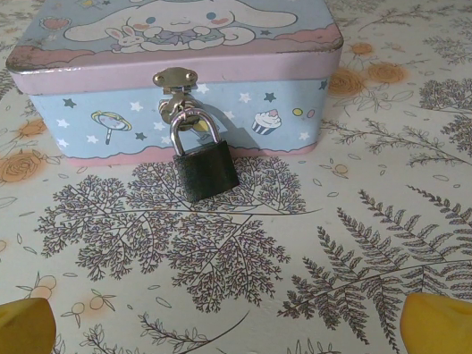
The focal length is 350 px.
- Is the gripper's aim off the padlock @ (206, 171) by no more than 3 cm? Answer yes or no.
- yes
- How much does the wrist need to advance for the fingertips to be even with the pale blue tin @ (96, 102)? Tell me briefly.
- Approximately 12.1 cm.
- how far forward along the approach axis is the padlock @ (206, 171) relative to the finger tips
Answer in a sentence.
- I'd say 11.4 cm.
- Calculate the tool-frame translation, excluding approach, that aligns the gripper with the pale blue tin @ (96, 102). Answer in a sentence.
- It's 7.0 cm to the left and 3.0 cm up in the gripper's frame.
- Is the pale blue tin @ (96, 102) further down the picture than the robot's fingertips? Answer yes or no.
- No.
